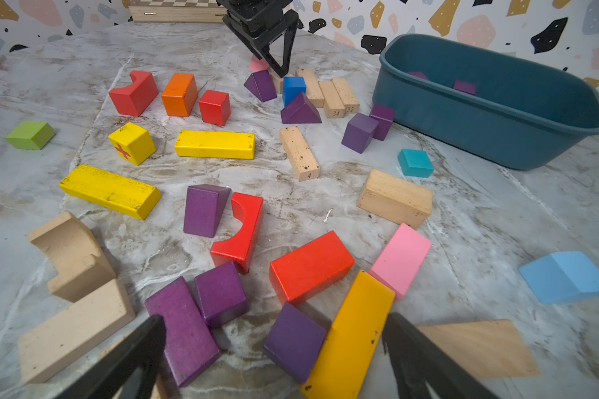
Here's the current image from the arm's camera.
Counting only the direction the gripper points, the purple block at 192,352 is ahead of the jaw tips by 2 cm.
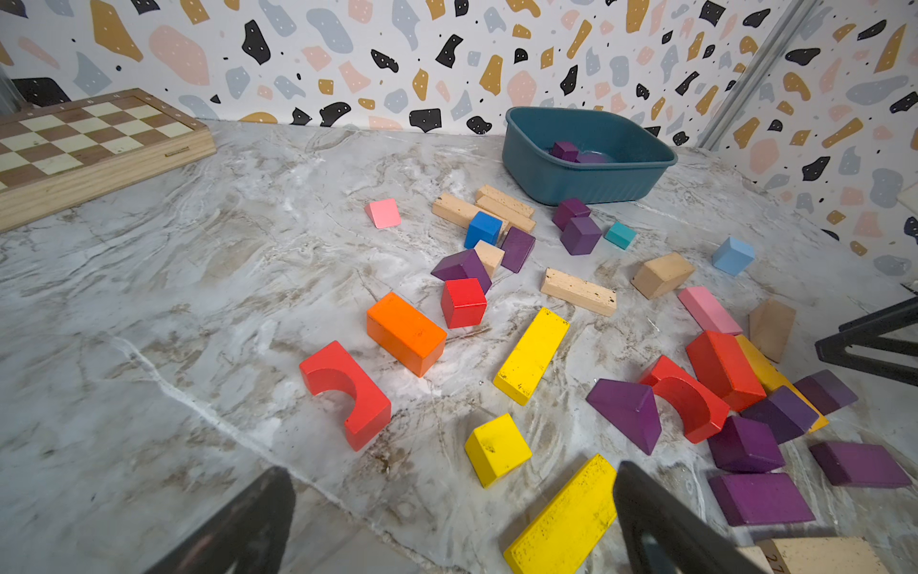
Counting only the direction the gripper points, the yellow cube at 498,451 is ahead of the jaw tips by 7 cm.
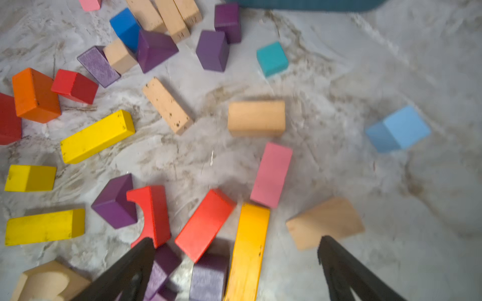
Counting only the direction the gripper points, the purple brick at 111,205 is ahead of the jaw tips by 7 cm.
